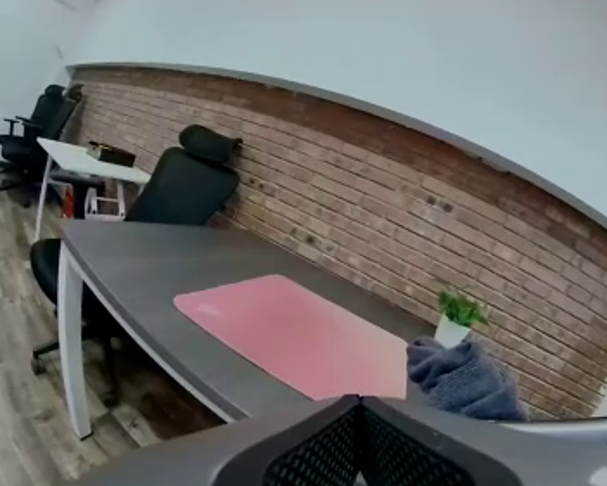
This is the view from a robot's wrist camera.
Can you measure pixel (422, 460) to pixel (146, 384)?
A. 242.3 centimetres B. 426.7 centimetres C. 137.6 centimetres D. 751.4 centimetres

C. 137.6 centimetres

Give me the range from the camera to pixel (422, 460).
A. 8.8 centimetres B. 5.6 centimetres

B. 5.6 centimetres

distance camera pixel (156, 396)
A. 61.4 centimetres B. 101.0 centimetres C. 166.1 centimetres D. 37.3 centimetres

B. 101.0 centimetres

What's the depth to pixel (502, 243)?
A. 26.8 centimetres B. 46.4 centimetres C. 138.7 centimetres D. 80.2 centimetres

D. 80.2 centimetres

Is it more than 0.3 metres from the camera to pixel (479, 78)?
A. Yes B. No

A. Yes

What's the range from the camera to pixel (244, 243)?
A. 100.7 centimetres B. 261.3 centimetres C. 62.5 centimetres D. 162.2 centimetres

A. 100.7 centimetres

